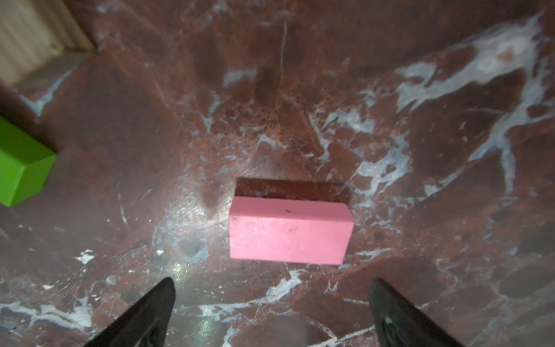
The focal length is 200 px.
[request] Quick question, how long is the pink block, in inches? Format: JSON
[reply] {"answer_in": 2.4}
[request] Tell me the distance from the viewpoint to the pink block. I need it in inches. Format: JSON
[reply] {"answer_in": 3.8}
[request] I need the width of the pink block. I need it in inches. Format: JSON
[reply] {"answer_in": 1.3}
